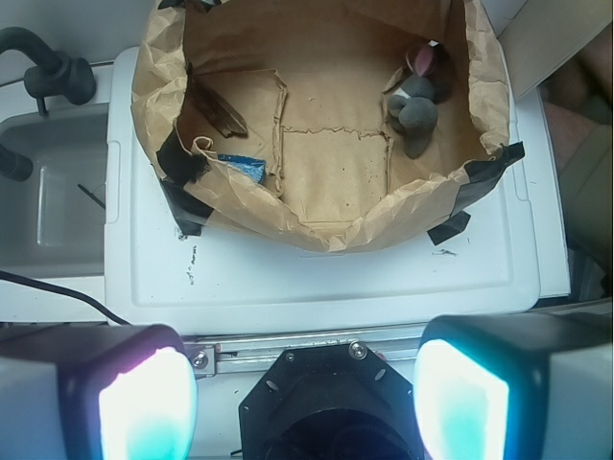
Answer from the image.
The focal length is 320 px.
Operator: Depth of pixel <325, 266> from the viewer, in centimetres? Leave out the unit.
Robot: 30.0
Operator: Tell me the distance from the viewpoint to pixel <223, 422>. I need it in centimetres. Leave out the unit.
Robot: 28.2
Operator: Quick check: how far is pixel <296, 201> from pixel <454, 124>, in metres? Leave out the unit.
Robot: 0.160
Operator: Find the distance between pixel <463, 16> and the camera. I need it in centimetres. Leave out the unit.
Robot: 19.7
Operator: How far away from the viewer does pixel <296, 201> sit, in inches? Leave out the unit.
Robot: 11.9
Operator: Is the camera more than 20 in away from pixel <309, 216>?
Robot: no
